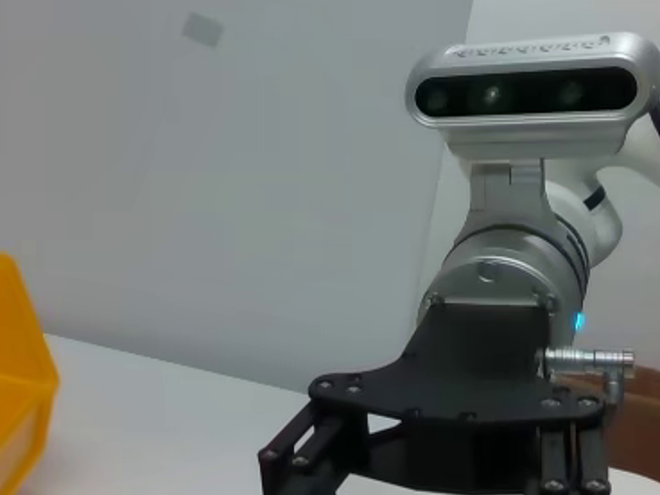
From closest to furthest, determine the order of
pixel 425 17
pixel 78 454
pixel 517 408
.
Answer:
1. pixel 517 408
2. pixel 78 454
3. pixel 425 17

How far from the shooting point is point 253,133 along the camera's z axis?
2.821 ft

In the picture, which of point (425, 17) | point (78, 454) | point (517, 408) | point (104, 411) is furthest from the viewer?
point (425, 17)

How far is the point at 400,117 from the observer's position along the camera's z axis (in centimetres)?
84.9

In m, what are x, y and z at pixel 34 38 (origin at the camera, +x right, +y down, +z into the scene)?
(-0.238, -0.169, 0.860)

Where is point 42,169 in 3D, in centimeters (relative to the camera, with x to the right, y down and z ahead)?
(-23.5, -6.4, 87.6)

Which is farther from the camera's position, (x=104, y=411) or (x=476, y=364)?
(x=104, y=411)

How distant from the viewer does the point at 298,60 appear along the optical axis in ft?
2.79

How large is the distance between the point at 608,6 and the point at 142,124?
1.82 metres

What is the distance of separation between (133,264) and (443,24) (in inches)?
12.25

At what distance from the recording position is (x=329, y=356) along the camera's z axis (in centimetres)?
88.2

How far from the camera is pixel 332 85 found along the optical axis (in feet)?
2.79

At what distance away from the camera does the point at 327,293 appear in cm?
87.5

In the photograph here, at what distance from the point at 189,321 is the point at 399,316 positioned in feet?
0.55

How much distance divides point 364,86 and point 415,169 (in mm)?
75

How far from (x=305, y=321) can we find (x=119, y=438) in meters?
0.25

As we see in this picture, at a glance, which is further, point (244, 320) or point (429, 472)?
point (244, 320)

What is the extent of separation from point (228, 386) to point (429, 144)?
0.790 ft

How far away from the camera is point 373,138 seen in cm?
85.5

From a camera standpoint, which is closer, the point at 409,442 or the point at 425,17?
the point at 409,442

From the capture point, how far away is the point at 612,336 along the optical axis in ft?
8.95

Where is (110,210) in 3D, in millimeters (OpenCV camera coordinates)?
(-178, -30, 877)

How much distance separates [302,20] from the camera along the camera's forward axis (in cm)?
84.5
